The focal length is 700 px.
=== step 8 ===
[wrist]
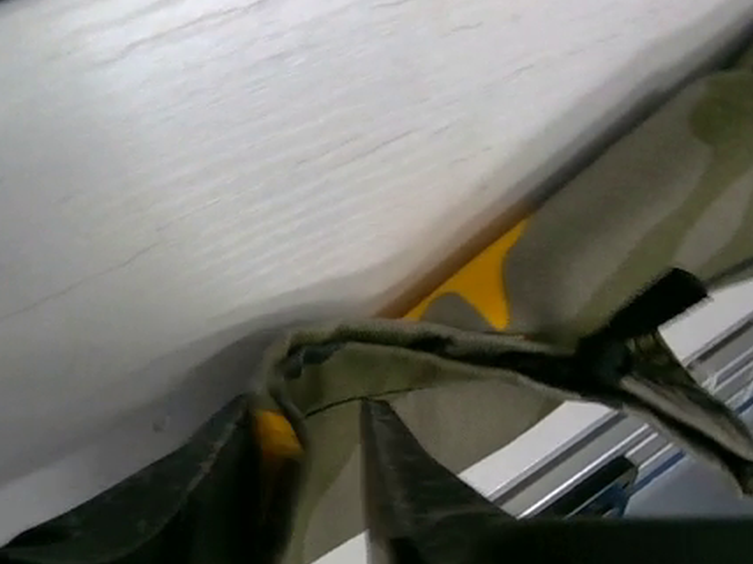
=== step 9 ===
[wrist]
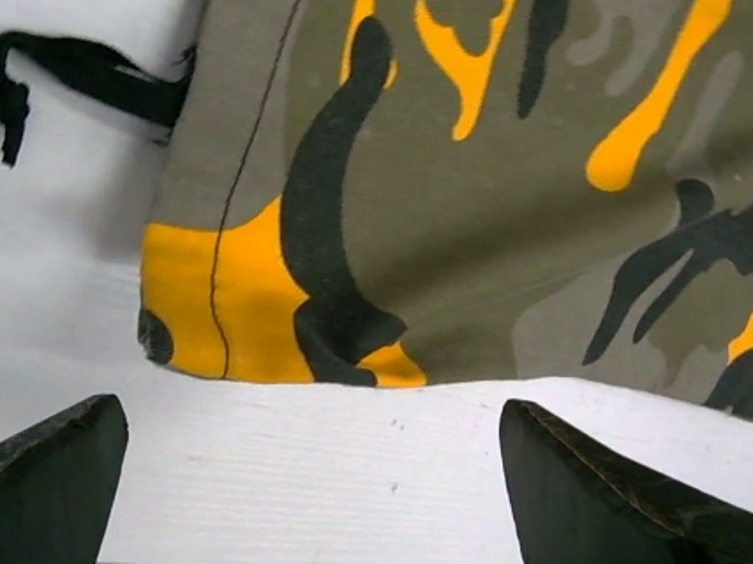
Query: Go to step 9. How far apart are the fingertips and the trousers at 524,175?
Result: I'd put it at 127 millimeters.
